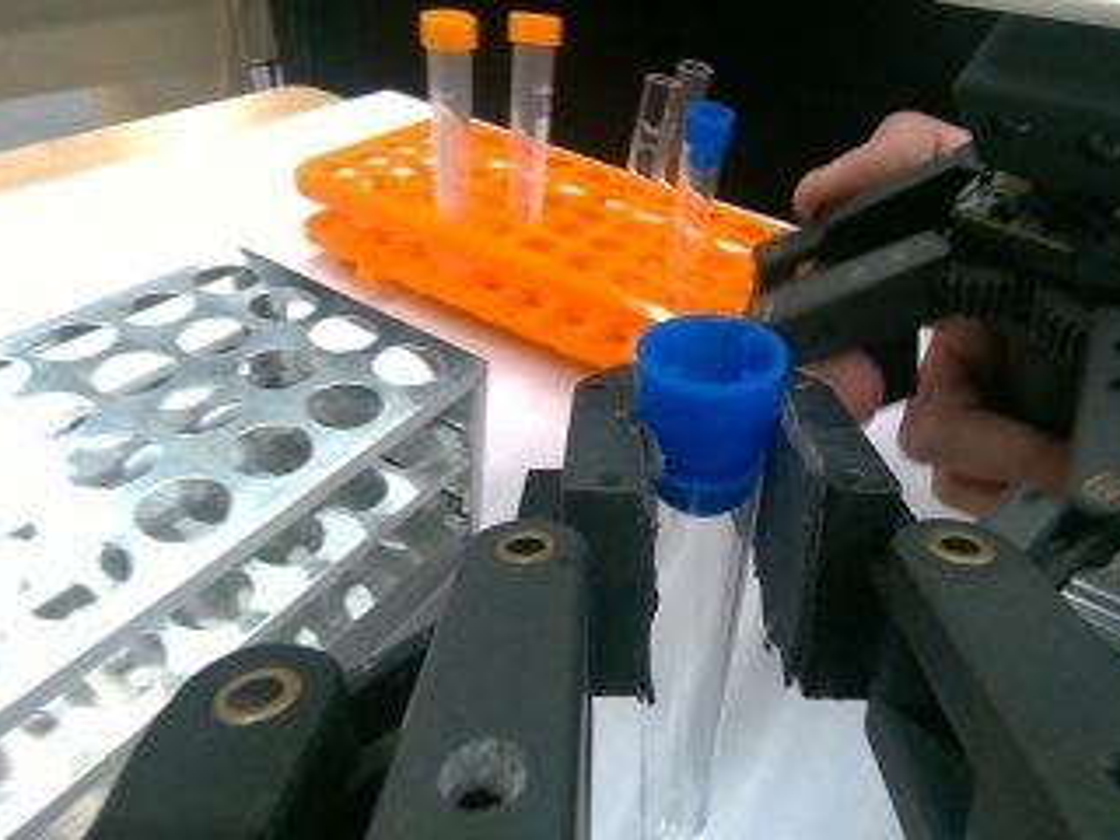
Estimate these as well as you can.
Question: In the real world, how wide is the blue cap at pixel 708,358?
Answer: approximately 0.017 metres

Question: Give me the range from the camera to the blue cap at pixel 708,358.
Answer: approximately 0.113 metres

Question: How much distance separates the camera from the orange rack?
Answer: approximately 0.315 metres

